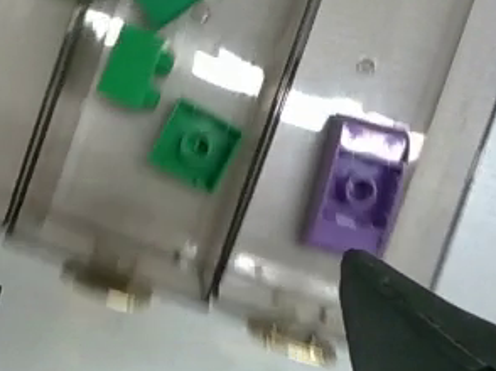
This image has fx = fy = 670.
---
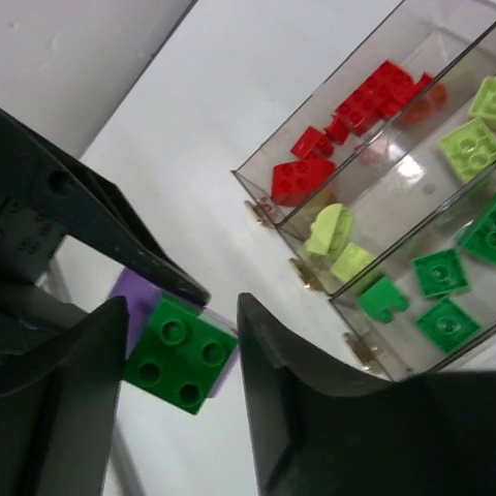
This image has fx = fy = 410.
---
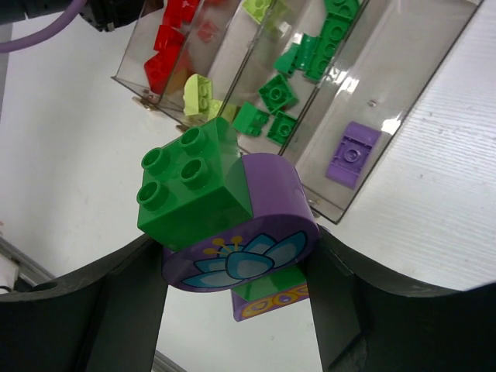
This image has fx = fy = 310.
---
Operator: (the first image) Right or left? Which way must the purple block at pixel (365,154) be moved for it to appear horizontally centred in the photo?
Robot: left
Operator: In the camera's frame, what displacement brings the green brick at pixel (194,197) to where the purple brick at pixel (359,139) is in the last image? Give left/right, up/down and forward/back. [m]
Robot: 0.121 m to the right, then 0.049 m up, then 0.197 m forward
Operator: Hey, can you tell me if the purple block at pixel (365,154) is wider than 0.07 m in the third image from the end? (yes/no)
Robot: no
